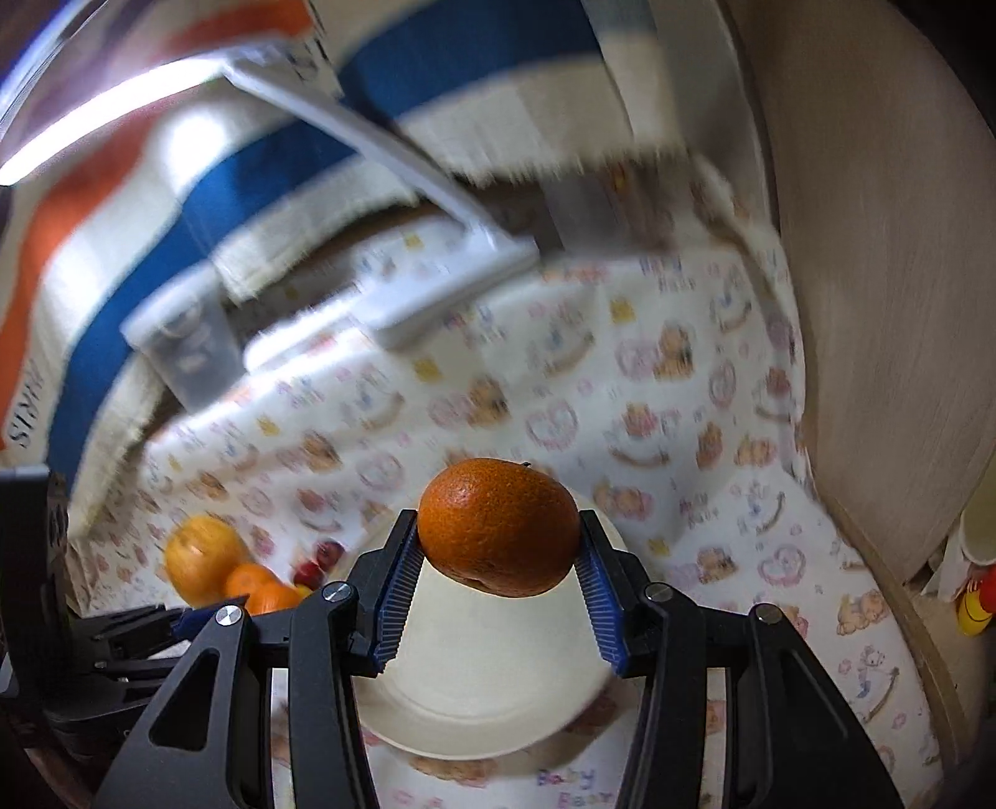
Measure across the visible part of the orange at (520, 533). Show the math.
Actual size: about 4.6 cm
Edges: (420, 500), (576, 553)
Apparent size = sqrt((576 - 420)^2 + (553 - 500)^2) = 165 px
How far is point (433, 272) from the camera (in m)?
0.241
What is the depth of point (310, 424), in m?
0.254
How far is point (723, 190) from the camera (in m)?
0.193
